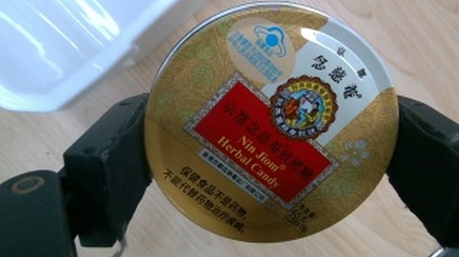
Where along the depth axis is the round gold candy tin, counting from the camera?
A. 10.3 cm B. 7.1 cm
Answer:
B
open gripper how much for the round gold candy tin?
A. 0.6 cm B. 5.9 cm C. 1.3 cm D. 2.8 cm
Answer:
B
